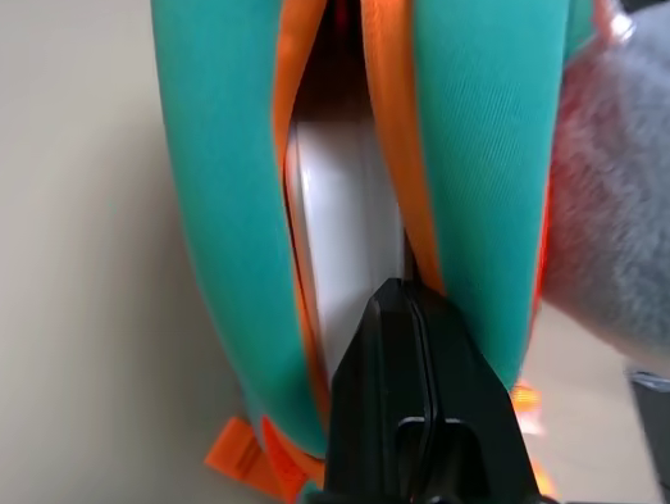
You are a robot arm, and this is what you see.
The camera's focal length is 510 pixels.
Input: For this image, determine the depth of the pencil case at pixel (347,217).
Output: 12.0 centimeters
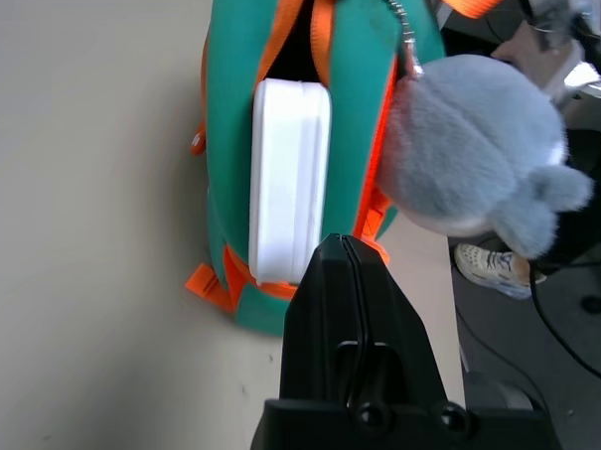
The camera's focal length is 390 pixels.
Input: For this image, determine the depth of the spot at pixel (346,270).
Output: 9.9 centimeters
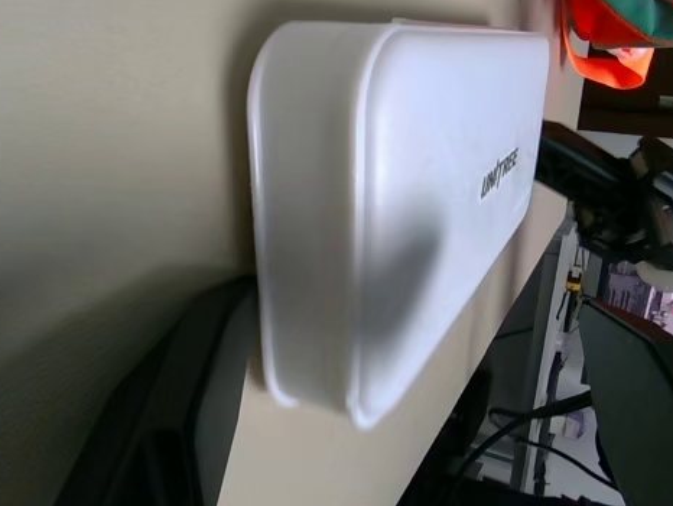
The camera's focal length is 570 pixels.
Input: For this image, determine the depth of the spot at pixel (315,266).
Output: 11.1 centimeters
